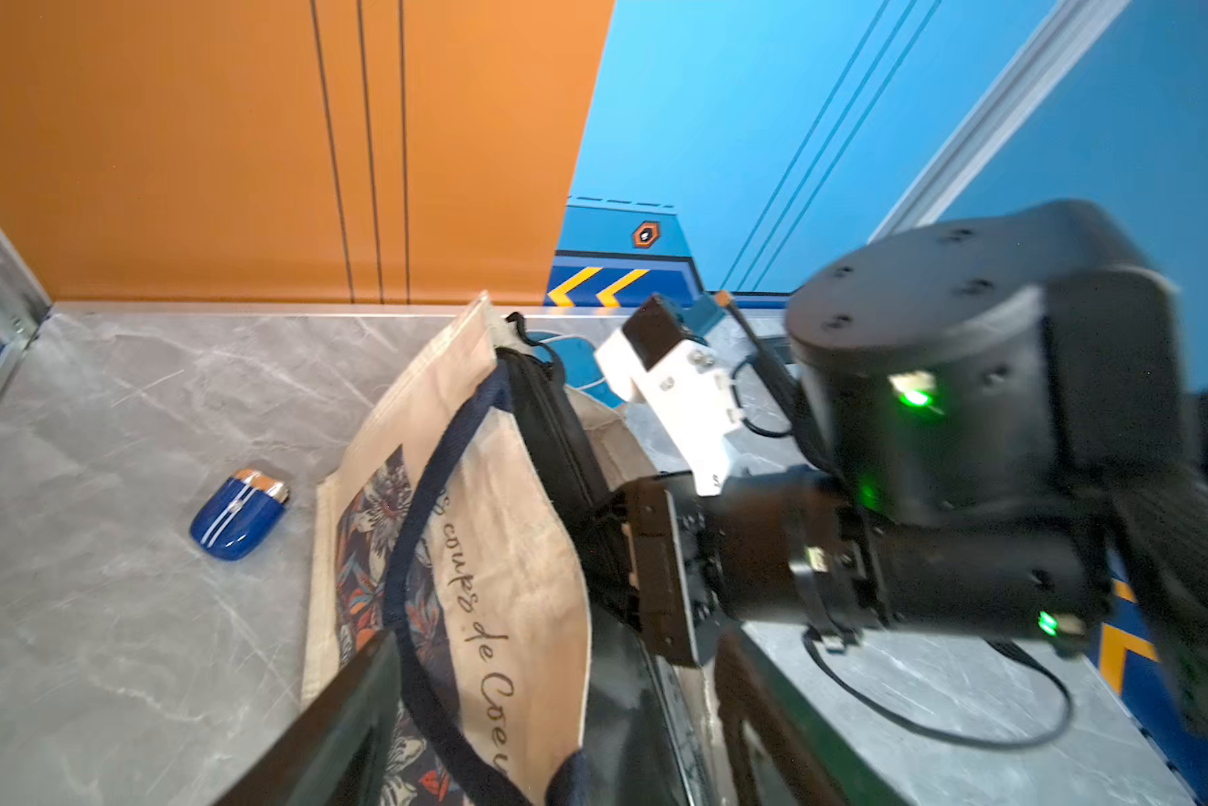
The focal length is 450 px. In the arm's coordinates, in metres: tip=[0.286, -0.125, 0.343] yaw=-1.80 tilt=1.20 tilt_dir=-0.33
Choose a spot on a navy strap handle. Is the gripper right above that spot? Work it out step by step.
Navy strap handle: at (492, 398)
Spot straight below the gripper: (487, 733)
Offset right in the image ≈ -0.017 m
Offset up in the image ≈ 0.126 m
Image right, in the arm's axes = (cos(yaw), sin(yaw)) = (cos(-1.80), sin(-1.80)) = (-0.227, -0.974)
Image up, in the arm's axes = (-sin(yaw), cos(yaw)) = (0.974, -0.227)
Move = offset right * image right + offset up * image up = -0.017 * (-0.227, -0.974) + 0.126 * (0.974, -0.227) = (0.127, -0.012) m
Goal = tip + move = (0.286, -0.125) + (0.127, -0.012) = (0.413, -0.137) m
Length of the move = sqrt(0.127^2 + (-0.012)^2) = 0.128 m
Lined up (within 0.02 m)? 0.128 >= 0.02, so no
